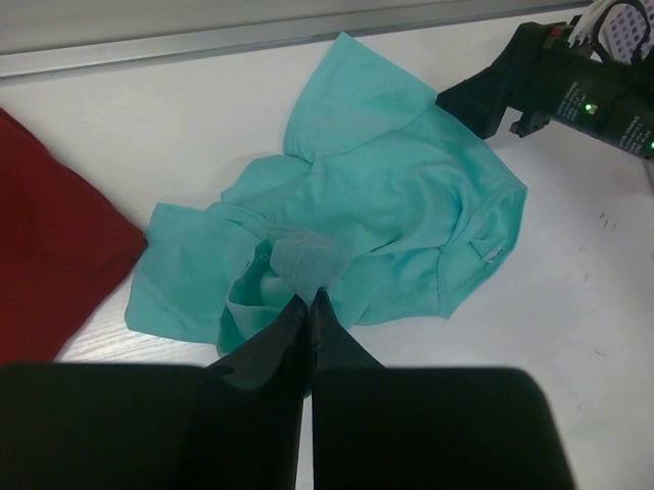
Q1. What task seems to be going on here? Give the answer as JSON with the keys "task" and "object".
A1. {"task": "handling or folding a garment", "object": "teal shirt"}

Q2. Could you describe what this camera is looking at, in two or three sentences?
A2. A crumpled teal garment lies on a white surface, with dark gripper fingers at the bottom of the view pinching part of it. Another dark robotic arm or gripper with small green lights reaches in from the upper right. Something dark red is partly visible on the left.

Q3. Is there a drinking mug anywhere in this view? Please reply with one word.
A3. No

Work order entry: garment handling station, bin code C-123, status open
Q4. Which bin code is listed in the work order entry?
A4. Bin code C-123

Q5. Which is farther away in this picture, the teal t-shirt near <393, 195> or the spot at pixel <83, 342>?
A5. The teal t-shirt near <393, 195>

